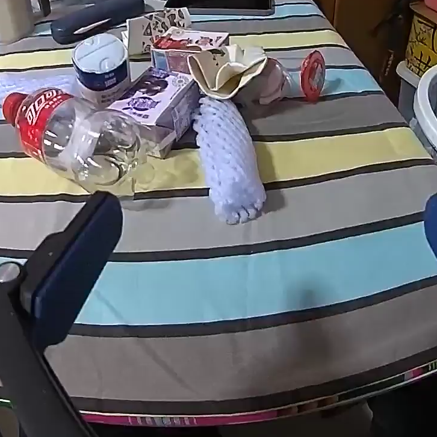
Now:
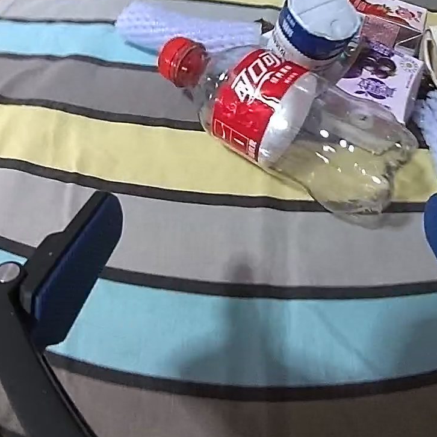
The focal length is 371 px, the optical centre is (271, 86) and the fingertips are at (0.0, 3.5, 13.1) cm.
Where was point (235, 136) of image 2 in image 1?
[33, 152]
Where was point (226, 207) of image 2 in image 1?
[37, 203]
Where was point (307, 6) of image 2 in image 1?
[87, 52]
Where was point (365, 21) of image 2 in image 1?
[166, 55]
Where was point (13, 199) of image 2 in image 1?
out of view
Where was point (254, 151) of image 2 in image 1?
[43, 158]
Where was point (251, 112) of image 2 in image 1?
[35, 131]
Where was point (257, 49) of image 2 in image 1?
[49, 90]
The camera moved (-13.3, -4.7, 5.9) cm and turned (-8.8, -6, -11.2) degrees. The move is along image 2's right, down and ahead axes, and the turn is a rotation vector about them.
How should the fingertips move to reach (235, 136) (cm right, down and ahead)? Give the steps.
In image 1: (33, 152)
Lens distortion: too large to triangulate
Depth by eye ≈ 18.9 cm
Right of the camera = (x - centre x) × depth / focal length = (235 - 271) × 18.9 / 371 = -1.8 cm
Down from the camera = (y - centre y) × depth / focal length = (136 - 86) × 18.9 / 371 = 2.5 cm
Offset = (right, down, depth) - fingertips = (-1.8, 2.5, 18.9) - (0.0, 3.5, 13.1) = (-1.8, -1.0, 5.8) cm
Between the fingers? no
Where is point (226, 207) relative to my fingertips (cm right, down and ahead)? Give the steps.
In image 1: (37, 203)
Lens distortion: too large to triangulate
Depth by eye ≈ 18.9 cm
Right of the camera ≈ -2.4 cm
Down from the camera ≈ 6.4 cm
Offset = (right, down, depth) - fingertips = (-2.4, 6.4, 18.9) - (0.0, 3.5, 13.1) = (-2.4, 2.9, 5.8) cm
Between the fingers? no
